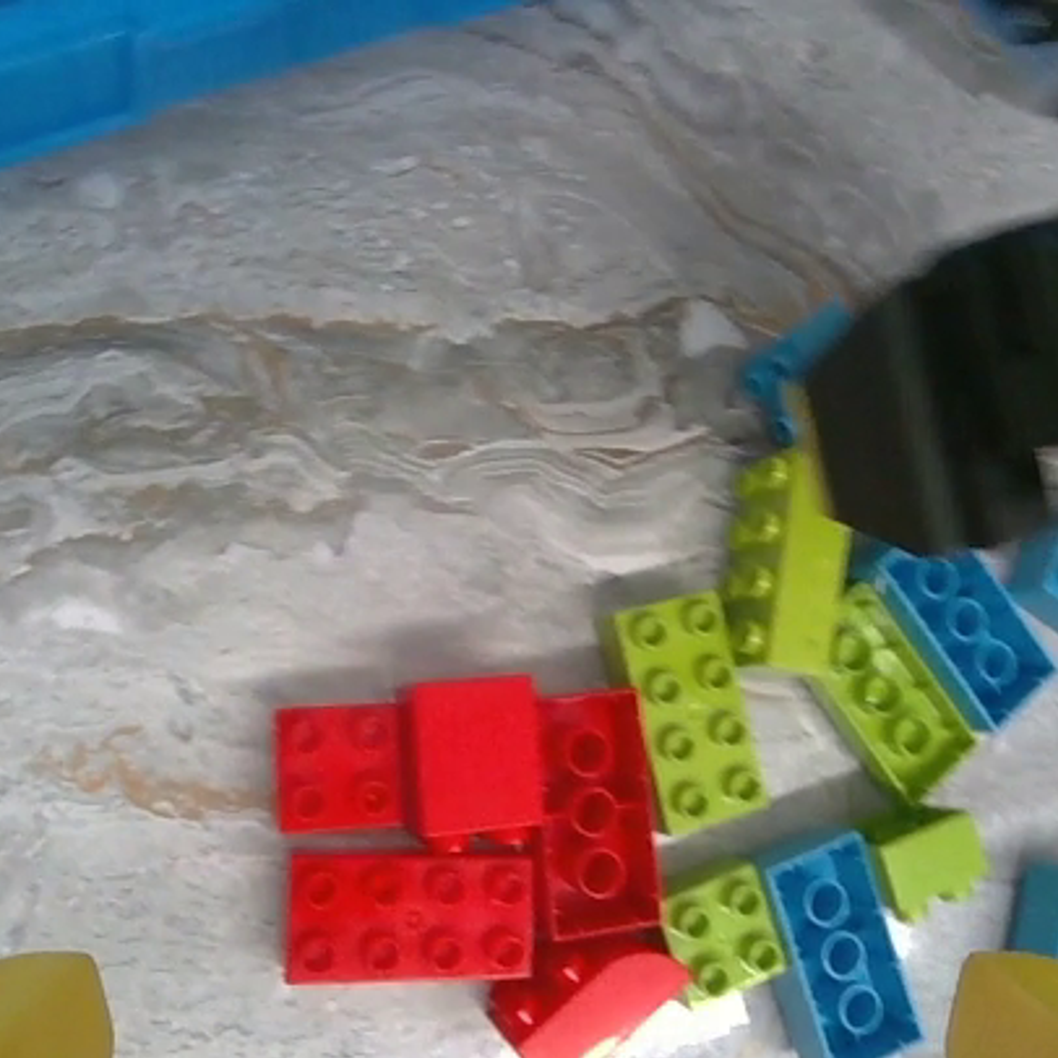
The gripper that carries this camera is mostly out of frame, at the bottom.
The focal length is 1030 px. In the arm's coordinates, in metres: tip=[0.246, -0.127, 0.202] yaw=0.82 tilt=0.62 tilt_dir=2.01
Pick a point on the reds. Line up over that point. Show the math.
Reds: at (452, 845)
Going straight down, the gripper lands at: (354, 847)
Offset right in the picture ≈ 0.025 m
Offset up in the picture ≈ 0.000 m
Picture right, in the arm's axes = (cos(yaw), sin(yaw)) = (cos(0.82), sin(0.82)) = (0.682, 0.731)
Picture up, in the arm's axes = (-sin(yaw), cos(yaw)) = (-0.731, 0.682)
Move = offset right * picture right + offset up * picture up = 0.025 * (0.682, 0.731) + 0.000 * (-0.731, 0.682) = (0.017, 0.018) m
Goal = tip + move = (0.246, -0.127) + (0.017, 0.018) = (0.263, -0.109) m
Distance to move = sqrt(0.017^2 + 0.018^2) = 0.025 m
Lined up already (within 0.02 m)? 0.025 >= 0.02, so no
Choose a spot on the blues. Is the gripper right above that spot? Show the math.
Blues: at (853, 952)
Going straight down, the gripper lands at: (354, 847)
Offset right in the picture ≈ 0.142 m
Offset up in the picture ≈ -0.034 m
Picture right, in the arm's axes = (cos(yaw), sin(yaw)) = (cos(0.82), sin(0.82)) = (0.682, 0.731)
Picture up, in the arm's axes = (-sin(yaw), cos(yaw)) = (-0.731, 0.682)
Move = offset right * picture right + offset up * picture up = 0.142 * (0.682, 0.731) + (-0.034) * (-0.731, 0.682) = (0.122, 0.081) m
Goal = tip + move = (0.246, -0.127) + (0.122, 0.081) = (0.368, -0.046) m
Distance to move = sqrt(0.122^2 + 0.081^2) = 0.146 m
Lined up (within 0.02 m)? 0.146 >= 0.02, so no
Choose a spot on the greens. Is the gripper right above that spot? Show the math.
Greens: at (697, 707)
Going straight down, the gripper lands at: (354, 847)
Offset right in the picture ≈ 0.094 m
Offset up in the picture ≈ 0.036 m
Picture right, in the arm's axes = (cos(yaw), sin(yaw)) = (cos(0.82), sin(0.82)) = (0.682, 0.731)
Picture up, in the arm's axes = (-sin(yaw), cos(yaw)) = (-0.731, 0.682)
Move = offset right * picture right + offset up * picture up = 0.094 * (0.682, 0.731) + 0.036 * (-0.731, 0.682) = (0.038, 0.093) m
Goal = tip + move = (0.246, -0.127) + (0.038, 0.093) = (0.284, -0.034) m
Distance to move = sqrt(0.038^2 + 0.093^2) = 0.100 m
Lined up (within 0.02 m)? 0.100 >= 0.02, so no
